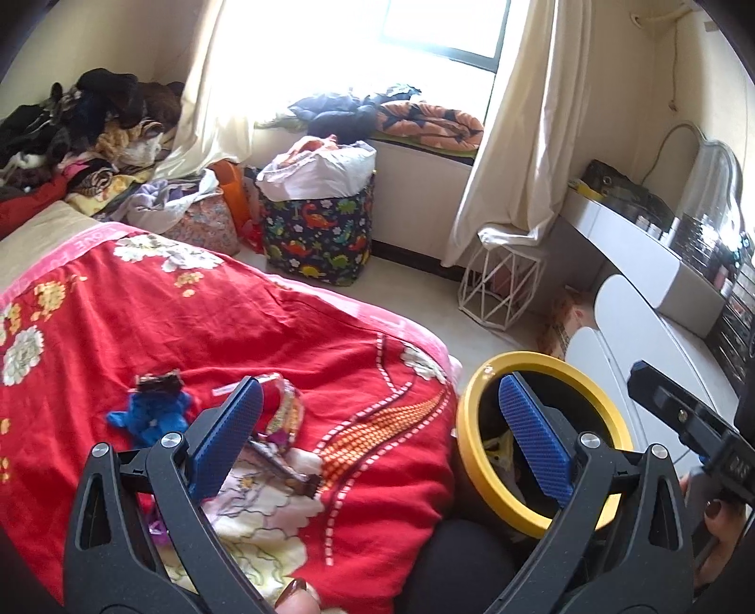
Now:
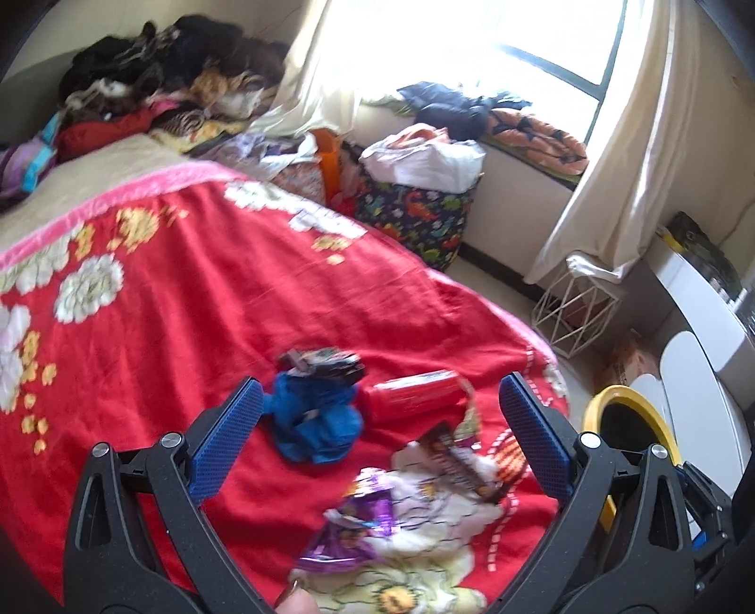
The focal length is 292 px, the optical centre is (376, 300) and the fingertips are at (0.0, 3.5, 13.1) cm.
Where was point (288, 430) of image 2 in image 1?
[137, 436]
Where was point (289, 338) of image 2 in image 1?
[147, 367]
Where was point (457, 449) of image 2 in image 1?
[261, 444]
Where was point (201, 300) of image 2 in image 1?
[88, 349]
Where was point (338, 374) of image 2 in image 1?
[162, 388]
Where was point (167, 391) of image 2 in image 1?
[68, 419]
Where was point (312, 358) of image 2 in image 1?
[144, 378]
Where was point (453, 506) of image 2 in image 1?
[265, 497]
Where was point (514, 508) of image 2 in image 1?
[340, 502]
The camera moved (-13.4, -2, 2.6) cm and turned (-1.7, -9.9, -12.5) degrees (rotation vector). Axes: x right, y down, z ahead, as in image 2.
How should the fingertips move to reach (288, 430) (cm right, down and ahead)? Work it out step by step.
Match in image 1: (137, 436)
Lens distortion: too large to triangulate
Estimated depth ≈ 17.6 cm
Right of the camera ≈ -6.0 cm
Down from the camera ≈ 8.7 cm
Offset = (right, down, depth) - fingertips = (-6.0, 8.7, 17.6) - (0.0, 3.5, 13.1) = (-6.0, 5.2, 4.5) cm
Between the fingers? no
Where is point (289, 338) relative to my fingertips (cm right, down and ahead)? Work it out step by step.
Match in image 1: (147, 367)
Lens distortion: too large to triangulate
Estimated depth ≈ 24.8 cm
Right of the camera ≈ -7.7 cm
Down from the camera ≈ 3.3 cm
Offset = (right, down, depth) - fingertips = (-7.7, 3.3, 24.8) - (0.0, 3.5, 13.1) = (-7.7, -0.2, 11.7) cm
Between the fingers? no
